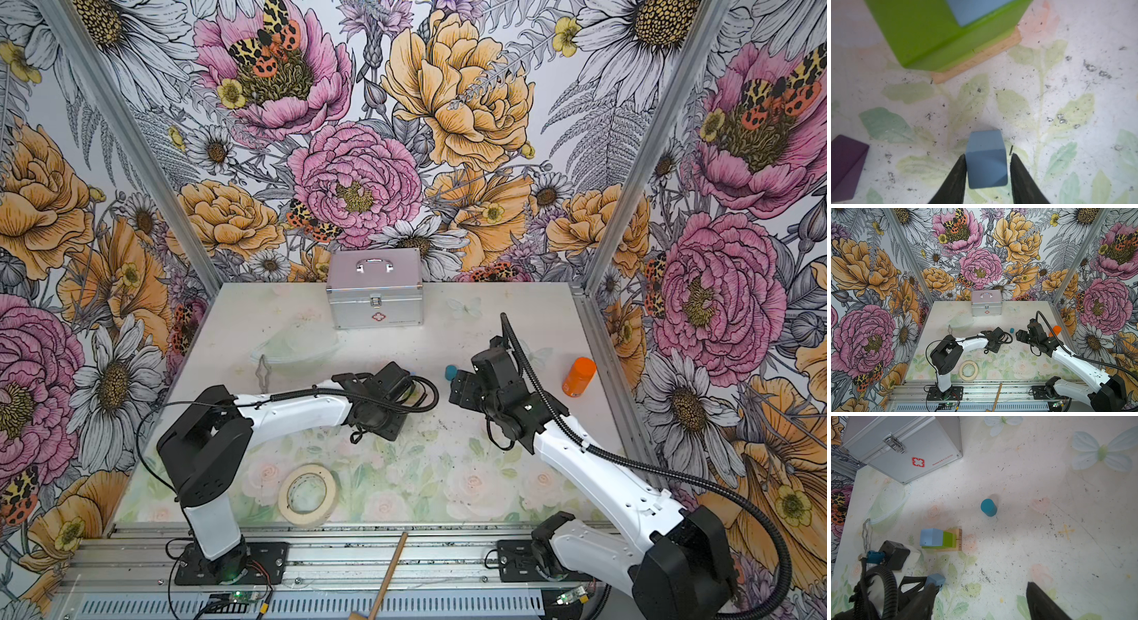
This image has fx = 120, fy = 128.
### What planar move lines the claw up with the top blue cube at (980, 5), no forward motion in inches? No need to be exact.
left 0 inches, then up 4 inches

